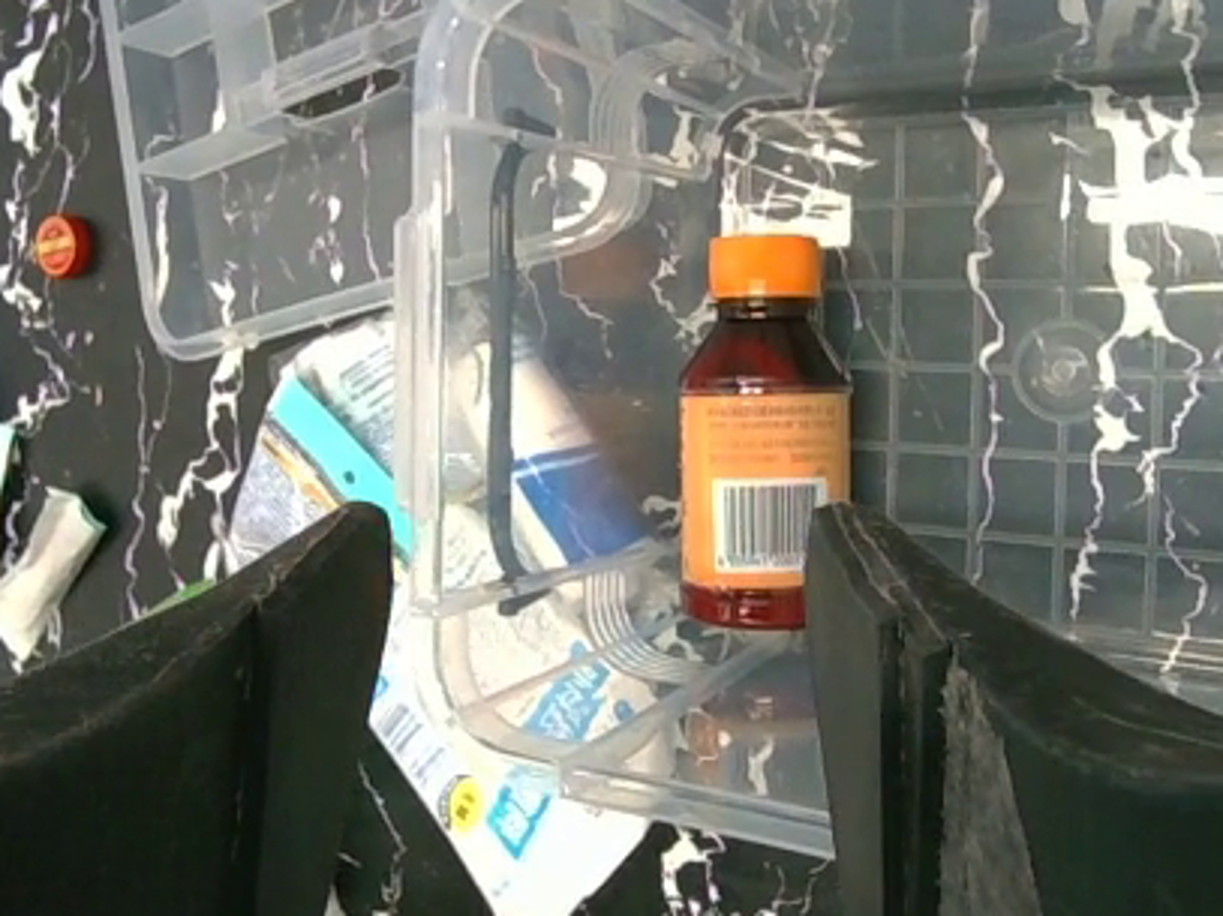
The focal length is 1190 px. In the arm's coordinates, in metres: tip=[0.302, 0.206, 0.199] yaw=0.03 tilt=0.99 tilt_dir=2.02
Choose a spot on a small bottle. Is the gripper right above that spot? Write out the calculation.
Small bottle: at (767, 394)
Spot straight below the gripper: (982, 453)
Error right in the image ~ -0.042 m
Error up in the image ~ 0.015 m
Image right, in the arm's axes = (cos(yaw), sin(yaw)) = (cos(0.03), sin(0.03)) = (1.000, 0.030)
Image up, in the arm's axes = (-sin(yaw), cos(yaw)) = (-0.030, 1.000)
Move = error right * image right + error up * image up = -0.042 * (1.000, 0.030) + 0.015 * (-0.030, 1.000) = (-0.042, 0.014) m
New position = tip + move = (0.302, 0.206) + (-0.042, 0.014) = (0.260, 0.220) m
Distance to move = sqrt((-0.042)**2 + 0.014**2) = 0.044 m
Lined up (within 0.02 m)? 0.044 >= 0.02, so no
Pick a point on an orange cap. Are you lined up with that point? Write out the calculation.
Orange cap: at (749, 262)
Spot straight below the gripper: (982, 453)
Error right in the image ~ -0.048 m
Error up in the image ~ 0.048 m
Image right, in the arm's axes = (cos(yaw), sin(yaw)) = (cos(0.03), sin(0.03)) = (1.000, 0.030)
Image up, in the arm's axes = (-sin(yaw), cos(yaw)) = (-0.030, 1.000)
Move = error right * image right + error up * image up = -0.048 * (1.000, 0.030) + 0.048 * (-0.030, 1.000) = (-0.049, 0.047) m
New position = tip + move = (0.302, 0.206) + (-0.049, 0.047) = (0.253, 0.253) m
Distance to move = sqrt((-0.049)**2 + 0.047**2) = 0.068 m
Lined up (within 0.02 m)? 0.068 >= 0.02, so no
